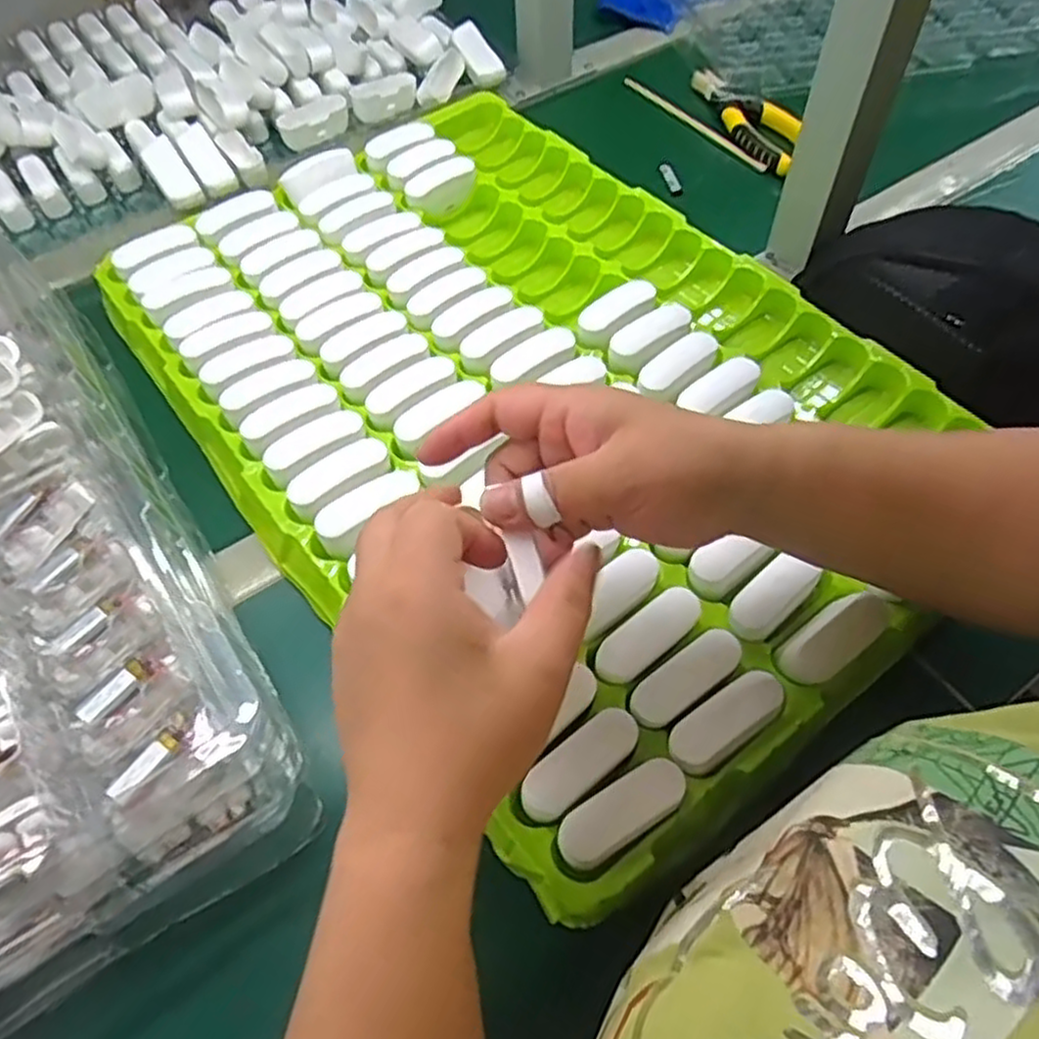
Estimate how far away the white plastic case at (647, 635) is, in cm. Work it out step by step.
Endpoints: (598, 676), (696, 596)
True size ~ 6.8 cm
Size in pixels = sqrt((696 - 598)**2 + (676 - 596)**2) = 127 px
Focal length ~ 760 px
Distance from the camera = focal length * true size / size in pixels = 760 * 6.8 / 127 = 40.7 cm
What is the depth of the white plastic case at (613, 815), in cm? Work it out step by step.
Endpoints: (561, 858), (682, 771)
True size ~ 7.0 cm
Size in pixels = sqrt((682 - 561)**2 + (858 - 771)**2) = 149 px
Distance from the camera = focal length * true size / size in pixels = 760 * 7.0 / 149 = 35.7 cm
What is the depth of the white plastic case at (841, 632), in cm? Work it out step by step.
Endpoints: (786, 677), (882, 599)
True size ~ 6.6 cm
Size in pixels = sqrt((882 - 786)**2 + (677 - 599)**2) = 124 px
Distance from the camera = focal length * true size / size in pixels = 760 * 6.6 / 124 = 40.5 cm
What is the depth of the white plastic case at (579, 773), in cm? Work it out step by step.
Endpoints: (524, 813), (633, 718)
True size ~ 7.0 cm
Size in pixels = sqrt((633 - 524)**2 + (813 - 718)**2) = 145 px
Distance from the camera = focal length * true size / size in pixels = 760 * 7.0 / 145 = 36.7 cm
